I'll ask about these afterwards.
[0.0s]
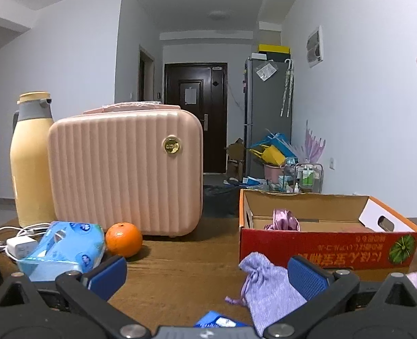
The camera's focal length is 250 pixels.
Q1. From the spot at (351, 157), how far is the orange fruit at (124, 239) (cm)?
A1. 156.2

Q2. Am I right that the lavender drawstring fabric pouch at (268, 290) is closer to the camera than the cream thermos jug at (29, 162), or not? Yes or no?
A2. Yes.

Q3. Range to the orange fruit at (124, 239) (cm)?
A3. 37.8

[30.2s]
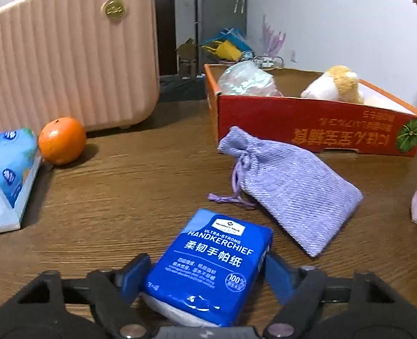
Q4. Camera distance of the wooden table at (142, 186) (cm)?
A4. 24.1

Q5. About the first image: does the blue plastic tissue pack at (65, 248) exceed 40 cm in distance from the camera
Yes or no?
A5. No.

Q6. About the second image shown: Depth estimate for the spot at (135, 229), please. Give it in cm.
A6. 19.2

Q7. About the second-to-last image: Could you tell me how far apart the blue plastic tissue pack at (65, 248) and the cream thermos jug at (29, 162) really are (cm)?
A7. 27.4

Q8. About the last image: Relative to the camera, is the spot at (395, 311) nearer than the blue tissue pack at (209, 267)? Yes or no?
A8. Yes.

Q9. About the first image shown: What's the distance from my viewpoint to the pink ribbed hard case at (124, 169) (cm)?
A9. 43.1

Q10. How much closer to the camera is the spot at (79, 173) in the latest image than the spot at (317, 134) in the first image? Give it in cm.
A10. 184.5

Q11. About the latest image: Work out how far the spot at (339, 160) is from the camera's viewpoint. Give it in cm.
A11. 28.5

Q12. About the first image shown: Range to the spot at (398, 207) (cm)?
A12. 95.3

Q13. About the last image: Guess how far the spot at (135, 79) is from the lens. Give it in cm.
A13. 31.4

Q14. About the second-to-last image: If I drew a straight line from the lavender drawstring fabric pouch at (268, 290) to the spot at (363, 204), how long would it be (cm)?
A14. 42.0

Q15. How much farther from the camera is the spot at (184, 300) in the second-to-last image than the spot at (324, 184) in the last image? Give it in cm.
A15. 10.5

